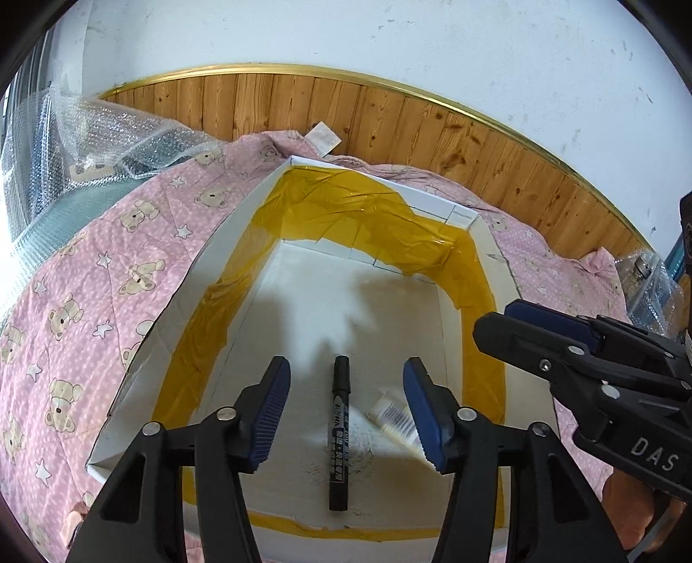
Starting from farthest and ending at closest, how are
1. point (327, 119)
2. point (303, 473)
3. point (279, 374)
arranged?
point (327, 119) → point (303, 473) → point (279, 374)

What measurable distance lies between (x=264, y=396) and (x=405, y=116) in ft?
1.78

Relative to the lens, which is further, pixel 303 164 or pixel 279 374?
pixel 303 164

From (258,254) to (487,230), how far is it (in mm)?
238

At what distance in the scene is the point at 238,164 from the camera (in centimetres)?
42.7

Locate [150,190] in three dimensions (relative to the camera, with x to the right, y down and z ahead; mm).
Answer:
(-316, -166, 321)

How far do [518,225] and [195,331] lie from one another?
0.62m

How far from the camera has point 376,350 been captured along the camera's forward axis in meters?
0.26

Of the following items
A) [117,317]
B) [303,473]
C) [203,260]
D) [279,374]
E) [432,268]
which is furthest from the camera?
[432,268]

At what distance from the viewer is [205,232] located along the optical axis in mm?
327

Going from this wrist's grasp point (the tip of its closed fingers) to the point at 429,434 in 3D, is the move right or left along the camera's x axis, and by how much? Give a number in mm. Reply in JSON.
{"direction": "right", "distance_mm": 28}

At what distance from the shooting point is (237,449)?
0.06 meters

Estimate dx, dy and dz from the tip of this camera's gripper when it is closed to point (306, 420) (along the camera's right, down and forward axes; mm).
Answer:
(-32, 70, 70)

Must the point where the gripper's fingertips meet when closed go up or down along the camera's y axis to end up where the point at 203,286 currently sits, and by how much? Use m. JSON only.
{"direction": "up", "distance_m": 0.040}

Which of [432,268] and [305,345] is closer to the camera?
[305,345]

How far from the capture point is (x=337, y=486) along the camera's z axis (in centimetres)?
15.9

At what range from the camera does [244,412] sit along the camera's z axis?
0.249 ft

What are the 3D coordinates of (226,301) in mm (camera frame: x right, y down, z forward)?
(-96, 7, 198)

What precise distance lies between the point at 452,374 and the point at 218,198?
404 mm

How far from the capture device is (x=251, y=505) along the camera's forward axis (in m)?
0.14

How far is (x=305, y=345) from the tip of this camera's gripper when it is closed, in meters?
0.13

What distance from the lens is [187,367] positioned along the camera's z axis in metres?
0.15

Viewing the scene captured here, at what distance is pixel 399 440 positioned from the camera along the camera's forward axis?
0.20 m

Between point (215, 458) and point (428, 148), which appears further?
point (428, 148)

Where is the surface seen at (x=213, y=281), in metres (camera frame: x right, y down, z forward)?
(-0.091, -0.008, 0.167)

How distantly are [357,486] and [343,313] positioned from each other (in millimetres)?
175

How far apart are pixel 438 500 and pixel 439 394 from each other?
166 millimetres
